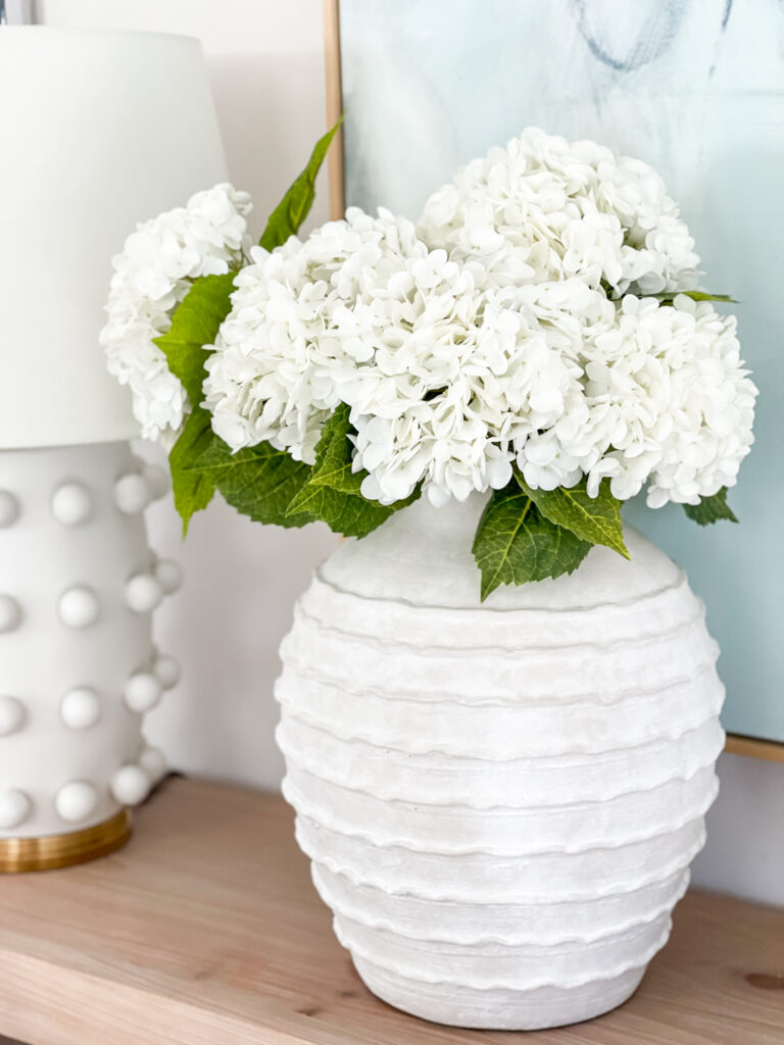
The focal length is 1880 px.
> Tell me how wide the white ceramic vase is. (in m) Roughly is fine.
Approximately 0.28 meters.
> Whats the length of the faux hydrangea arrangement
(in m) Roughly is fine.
Approximately 0.41 meters.
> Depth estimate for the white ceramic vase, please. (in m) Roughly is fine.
Approximately 1.19 meters.
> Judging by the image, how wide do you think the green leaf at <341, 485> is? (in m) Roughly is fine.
Approximately 0.07 meters.
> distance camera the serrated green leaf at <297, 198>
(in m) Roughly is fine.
Approximately 1.37 meters.
